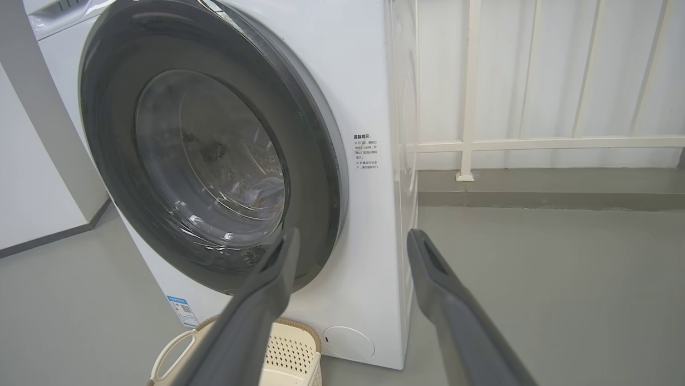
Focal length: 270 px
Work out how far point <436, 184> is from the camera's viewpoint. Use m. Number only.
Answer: 1.160
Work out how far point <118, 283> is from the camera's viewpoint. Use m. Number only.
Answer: 0.949
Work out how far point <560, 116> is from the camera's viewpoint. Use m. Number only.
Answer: 0.977
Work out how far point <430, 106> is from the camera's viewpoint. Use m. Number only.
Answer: 1.082
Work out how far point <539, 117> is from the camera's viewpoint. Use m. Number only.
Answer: 0.998
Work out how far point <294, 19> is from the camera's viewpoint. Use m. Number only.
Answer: 0.305
